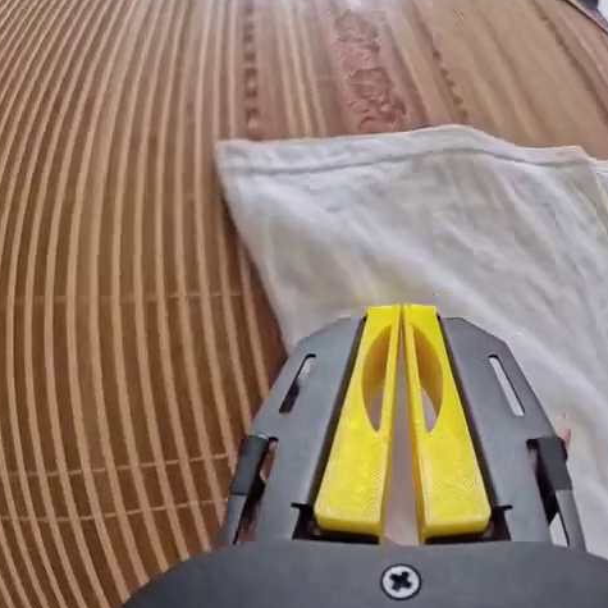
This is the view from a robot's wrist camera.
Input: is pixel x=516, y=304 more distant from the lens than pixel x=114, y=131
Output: yes
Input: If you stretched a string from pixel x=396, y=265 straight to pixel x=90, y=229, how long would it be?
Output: 20.2 centimetres
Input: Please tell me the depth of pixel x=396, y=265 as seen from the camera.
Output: 24.2 centimetres
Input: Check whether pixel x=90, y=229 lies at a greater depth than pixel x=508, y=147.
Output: no
